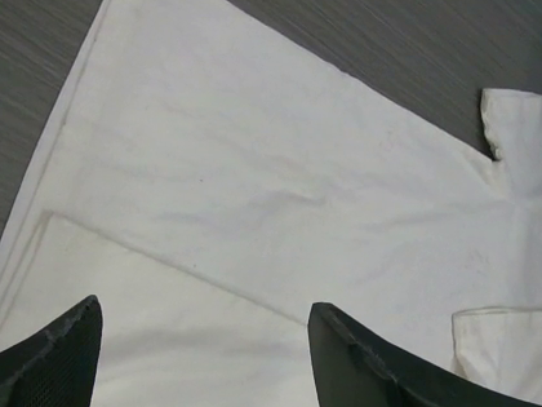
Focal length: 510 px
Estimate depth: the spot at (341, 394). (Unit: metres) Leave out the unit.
0.110
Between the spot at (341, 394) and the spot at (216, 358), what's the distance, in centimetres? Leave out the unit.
27.2
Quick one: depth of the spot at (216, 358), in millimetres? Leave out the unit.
366
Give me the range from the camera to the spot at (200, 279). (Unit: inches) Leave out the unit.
14.5
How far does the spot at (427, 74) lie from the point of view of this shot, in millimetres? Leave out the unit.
534
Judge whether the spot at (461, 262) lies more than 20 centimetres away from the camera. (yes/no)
Yes
